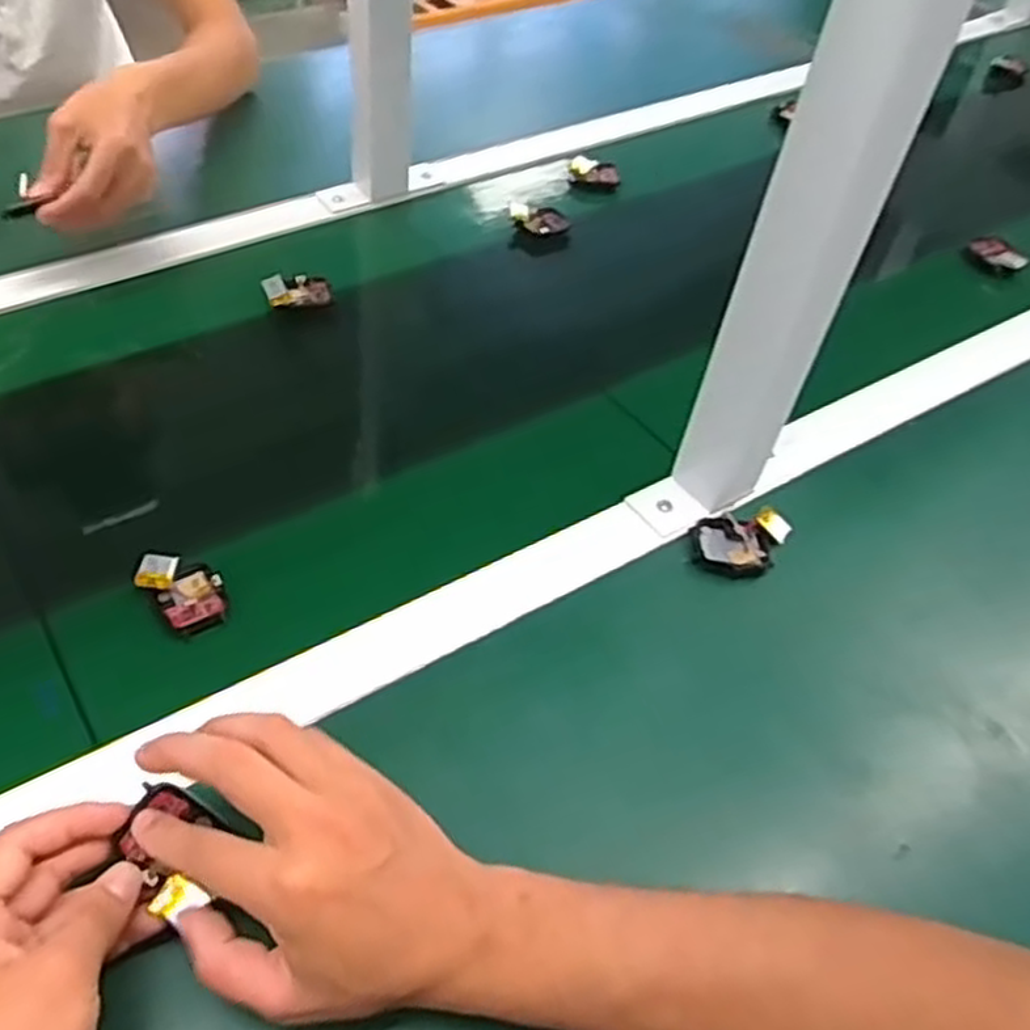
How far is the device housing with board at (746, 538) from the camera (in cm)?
56.2
